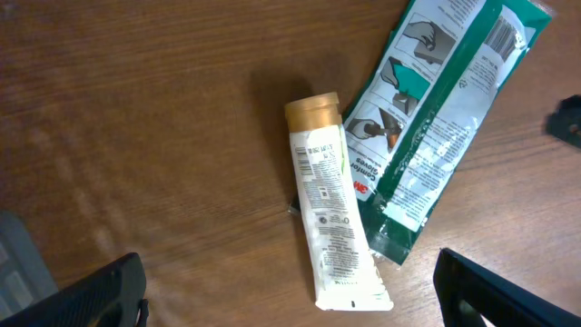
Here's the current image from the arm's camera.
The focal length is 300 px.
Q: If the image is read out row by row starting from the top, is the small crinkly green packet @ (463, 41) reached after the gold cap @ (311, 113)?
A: No
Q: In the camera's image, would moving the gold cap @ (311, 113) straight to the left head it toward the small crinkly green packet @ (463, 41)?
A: No
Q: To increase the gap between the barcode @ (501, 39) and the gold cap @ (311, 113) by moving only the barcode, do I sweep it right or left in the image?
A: Right
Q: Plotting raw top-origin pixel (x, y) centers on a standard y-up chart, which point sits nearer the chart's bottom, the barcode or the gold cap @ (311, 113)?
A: The barcode
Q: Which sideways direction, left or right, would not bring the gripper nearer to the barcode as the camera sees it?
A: Left
